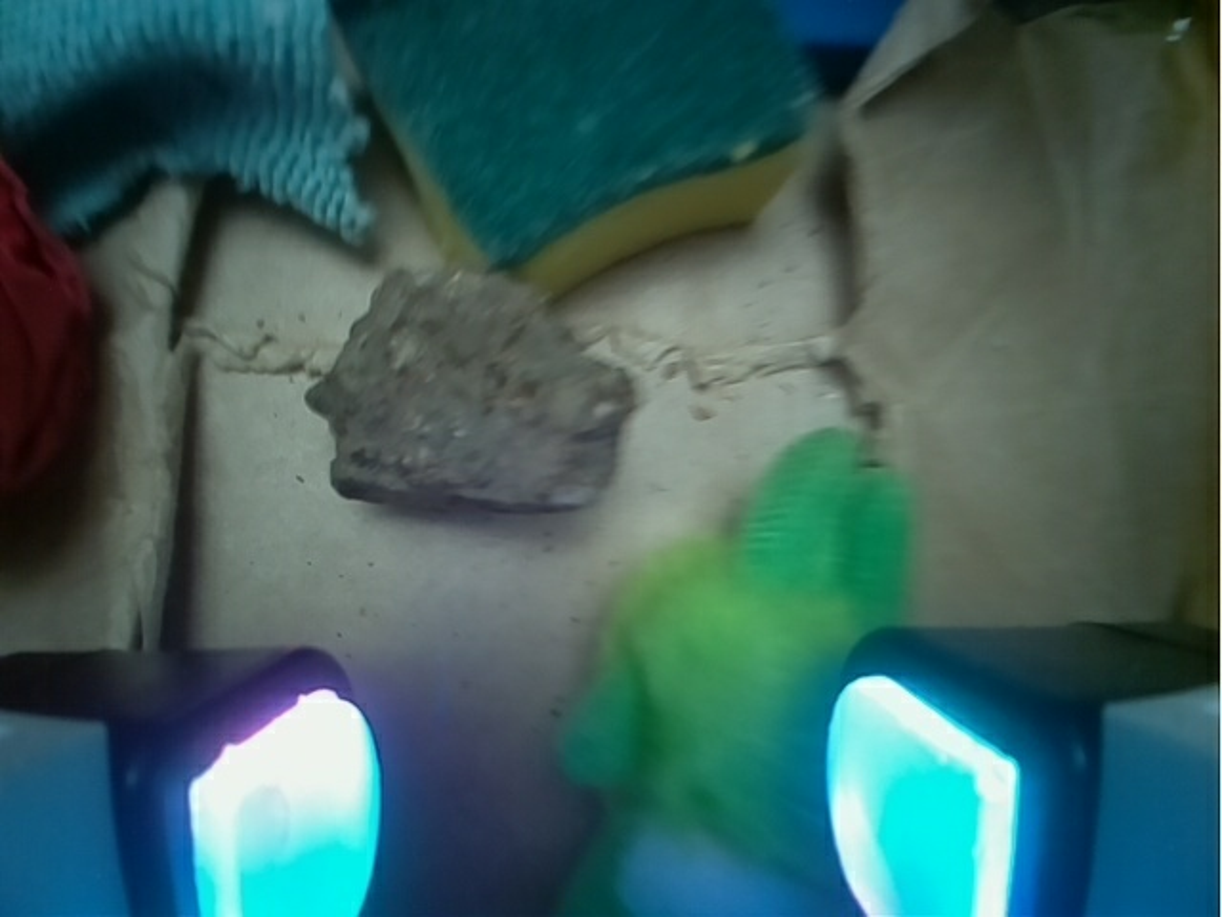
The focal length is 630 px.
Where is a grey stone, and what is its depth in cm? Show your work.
Location: (461, 396)
Edges: (465, 501), (475, 274)
Size in the image = sqrt((475 - 465)^2 + (501 - 274)^2) = 227 px
Physical size: about 2.9 cm
Distance = focal length * physical size / size in the image = 630 * 2.9 / 227 = 8.0 cm
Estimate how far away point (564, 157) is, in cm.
8.0
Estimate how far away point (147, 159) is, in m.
0.086
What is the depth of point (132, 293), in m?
0.089
